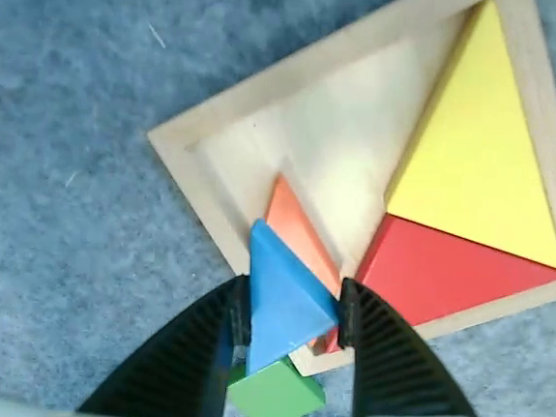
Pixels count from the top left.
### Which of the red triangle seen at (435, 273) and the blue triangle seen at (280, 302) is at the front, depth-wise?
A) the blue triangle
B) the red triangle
A)

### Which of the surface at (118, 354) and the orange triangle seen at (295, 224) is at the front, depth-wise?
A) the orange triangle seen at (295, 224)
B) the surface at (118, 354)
A)

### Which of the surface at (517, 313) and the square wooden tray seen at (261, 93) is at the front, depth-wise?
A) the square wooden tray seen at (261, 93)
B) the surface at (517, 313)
A)

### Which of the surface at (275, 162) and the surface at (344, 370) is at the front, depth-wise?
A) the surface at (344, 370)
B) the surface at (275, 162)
B)

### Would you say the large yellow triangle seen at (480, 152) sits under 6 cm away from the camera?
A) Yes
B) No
B)

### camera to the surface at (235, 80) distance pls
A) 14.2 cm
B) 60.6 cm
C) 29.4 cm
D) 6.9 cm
A)

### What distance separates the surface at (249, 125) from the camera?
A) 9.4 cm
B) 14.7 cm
B)

